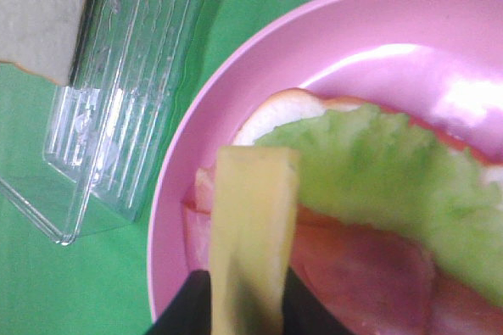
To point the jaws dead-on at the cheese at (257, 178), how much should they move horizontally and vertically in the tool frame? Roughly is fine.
Shift 1 cm right and 4 cm up.

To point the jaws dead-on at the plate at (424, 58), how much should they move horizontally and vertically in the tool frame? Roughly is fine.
Shift 7 cm right and 6 cm up.

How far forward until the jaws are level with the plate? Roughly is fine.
That'd be 6 cm.

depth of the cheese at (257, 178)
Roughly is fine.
11 cm or so.

